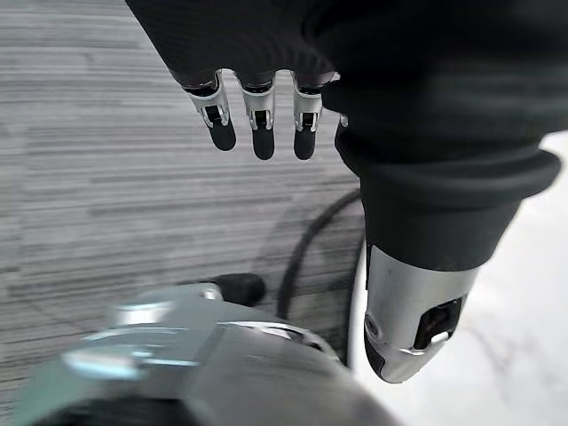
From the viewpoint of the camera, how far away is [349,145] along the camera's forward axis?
0.213 ft

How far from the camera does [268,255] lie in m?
0.60

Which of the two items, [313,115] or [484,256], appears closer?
[484,256]

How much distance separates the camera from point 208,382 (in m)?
0.13

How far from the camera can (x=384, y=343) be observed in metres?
0.09

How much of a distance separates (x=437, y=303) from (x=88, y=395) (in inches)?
6.33

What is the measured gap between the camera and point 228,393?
0.405 feet

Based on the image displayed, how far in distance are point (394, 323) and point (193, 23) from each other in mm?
101

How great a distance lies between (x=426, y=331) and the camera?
0.08 meters

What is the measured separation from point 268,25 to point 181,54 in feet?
0.11

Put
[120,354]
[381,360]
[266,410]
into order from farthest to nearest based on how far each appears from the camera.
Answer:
[120,354], [266,410], [381,360]

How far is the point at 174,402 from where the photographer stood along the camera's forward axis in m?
0.12

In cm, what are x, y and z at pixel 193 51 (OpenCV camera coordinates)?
(-3.0, -5.1, 8.2)

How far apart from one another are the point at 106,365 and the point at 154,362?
2.9cm

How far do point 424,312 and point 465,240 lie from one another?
2.7 centimetres

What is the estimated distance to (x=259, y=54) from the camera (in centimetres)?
7.8

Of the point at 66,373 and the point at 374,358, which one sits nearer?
the point at 374,358

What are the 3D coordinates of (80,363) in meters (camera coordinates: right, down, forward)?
(-0.126, 0.085, 0.160)

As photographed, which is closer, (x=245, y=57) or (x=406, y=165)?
(x=406, y=165)

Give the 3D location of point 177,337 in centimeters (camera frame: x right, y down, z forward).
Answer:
(-7.4, 7.5, 17.4)

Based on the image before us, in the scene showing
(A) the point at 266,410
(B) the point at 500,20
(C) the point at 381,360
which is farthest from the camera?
(A) the point at 266,410

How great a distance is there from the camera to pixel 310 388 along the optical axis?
149 millimetres

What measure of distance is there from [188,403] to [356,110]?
131 millimetres
